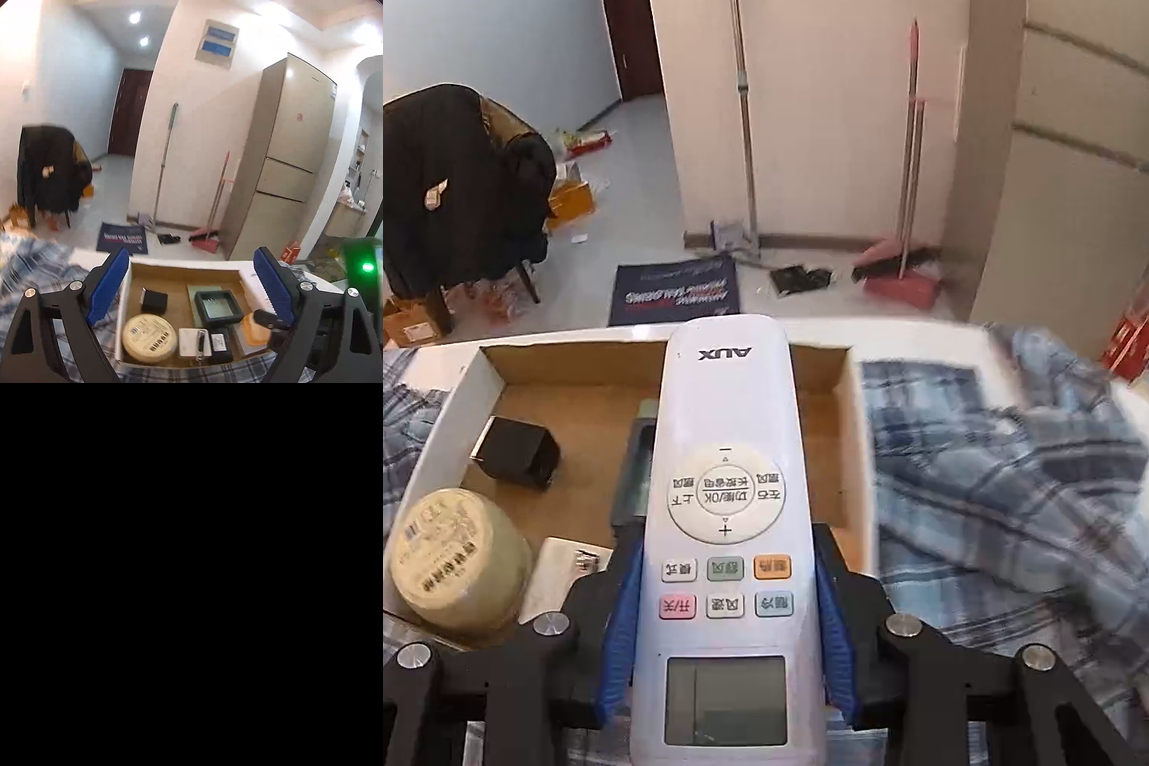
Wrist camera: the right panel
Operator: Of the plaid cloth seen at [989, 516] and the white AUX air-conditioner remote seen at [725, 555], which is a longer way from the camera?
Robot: The more distant is the plaid cloth.
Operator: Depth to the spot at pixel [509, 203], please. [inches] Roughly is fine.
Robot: It's roughly 45 in from the lens.
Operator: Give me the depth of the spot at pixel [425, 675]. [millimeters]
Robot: About 50 mm.
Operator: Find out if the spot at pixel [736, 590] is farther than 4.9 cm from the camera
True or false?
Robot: true
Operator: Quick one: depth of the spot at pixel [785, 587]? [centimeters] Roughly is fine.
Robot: Its depth is about 9 cm.
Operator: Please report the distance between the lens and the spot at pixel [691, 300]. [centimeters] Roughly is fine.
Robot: It's roughly 151 cm from the lens.
